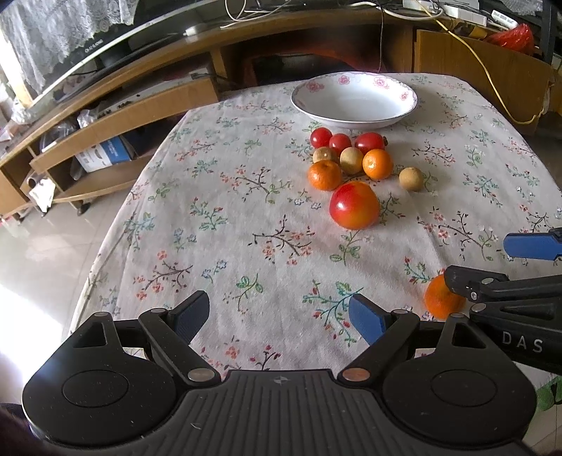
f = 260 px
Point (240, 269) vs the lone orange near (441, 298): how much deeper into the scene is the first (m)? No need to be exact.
by 0.07 meters
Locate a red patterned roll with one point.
I don't see any red patterned roll in this image.
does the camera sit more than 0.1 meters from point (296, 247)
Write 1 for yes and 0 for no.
1
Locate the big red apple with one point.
(355, 205)
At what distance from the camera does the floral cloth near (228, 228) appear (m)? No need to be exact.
Roughly 0.25 meters.
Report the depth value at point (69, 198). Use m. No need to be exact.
It's 0.67 meters away.
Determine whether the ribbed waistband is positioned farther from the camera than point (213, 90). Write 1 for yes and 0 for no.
I don't see any ribbed waistband in this image.
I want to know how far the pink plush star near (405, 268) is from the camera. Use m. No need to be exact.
I can't tell, because I don't see any pink plush star.
